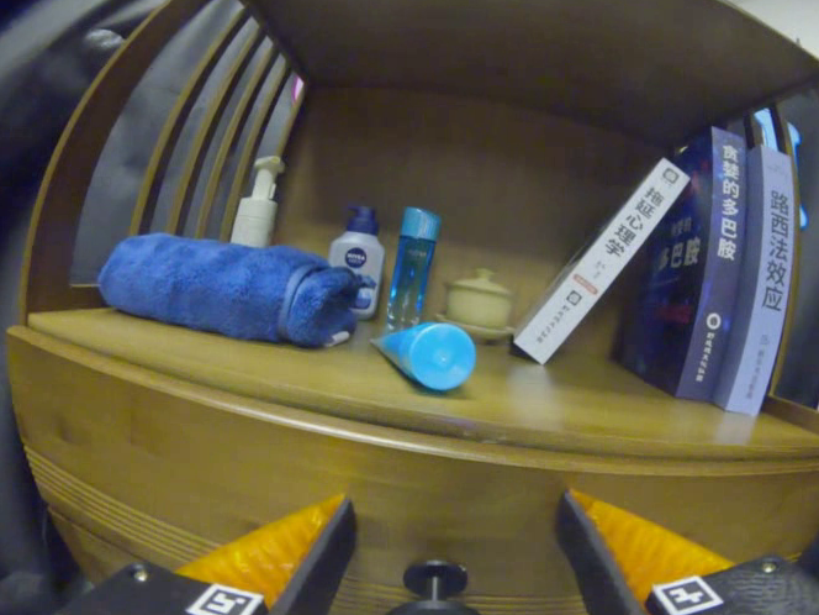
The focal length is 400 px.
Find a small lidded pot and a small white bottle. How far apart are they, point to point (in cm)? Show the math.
Small lidded pot: pixel (479, 300), depth ~ 37.6 cm
Small white bottle: pixel (359, 255), depth ~ 39.6 cm
Gap across the image ~ 13.4 cm
Depth gap = 39.6 - 37.6 = 2.0 cm
Straight-line distance = sqrt(gap across the image**2 + depth gap**2) = sqrt(13.4**2 + 2.0**2) = 13.5 cm
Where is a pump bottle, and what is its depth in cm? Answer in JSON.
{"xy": [258, 209], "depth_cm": 35.7}
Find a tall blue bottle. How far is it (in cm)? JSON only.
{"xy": [413, 264], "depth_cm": 38.9}
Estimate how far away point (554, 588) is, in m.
0.15
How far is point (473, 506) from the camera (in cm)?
13.9
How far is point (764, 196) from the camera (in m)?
0.22
